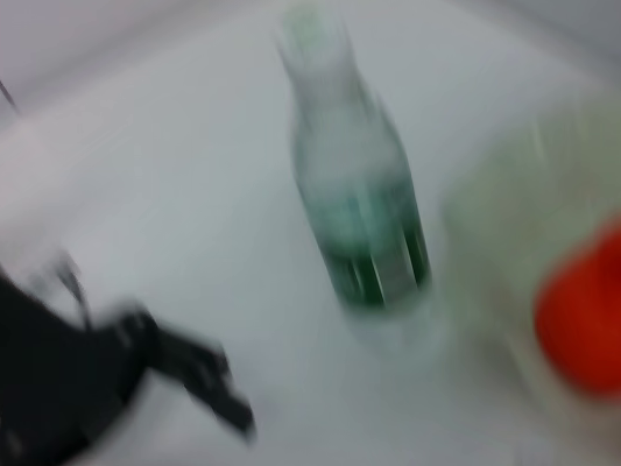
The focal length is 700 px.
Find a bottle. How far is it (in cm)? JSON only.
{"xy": [362, 213], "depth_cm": 35.4}
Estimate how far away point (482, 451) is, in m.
0.38
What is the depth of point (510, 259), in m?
0.43
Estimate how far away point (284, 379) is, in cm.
43.6
